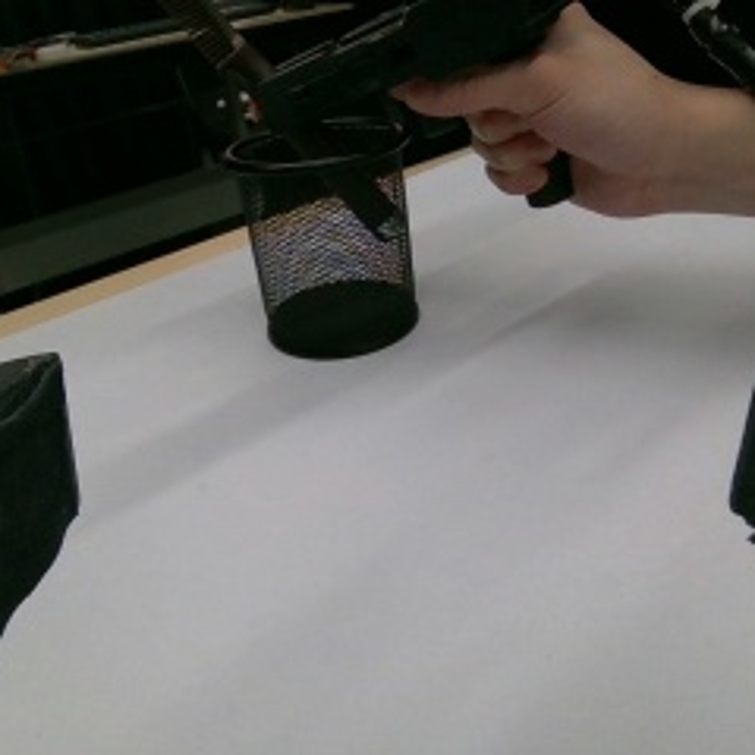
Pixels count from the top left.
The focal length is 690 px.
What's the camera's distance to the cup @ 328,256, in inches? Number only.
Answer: 12.7
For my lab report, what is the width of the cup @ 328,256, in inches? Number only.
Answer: 3.0
